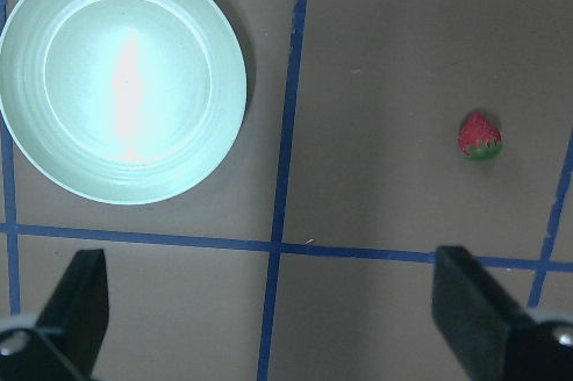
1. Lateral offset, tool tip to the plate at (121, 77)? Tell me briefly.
Should be 4.2 inches to the left.
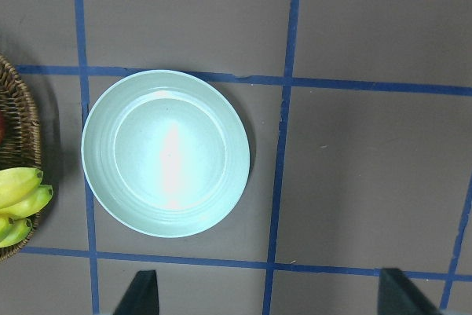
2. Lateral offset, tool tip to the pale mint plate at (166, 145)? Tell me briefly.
Should be 4.3 inches to the left.
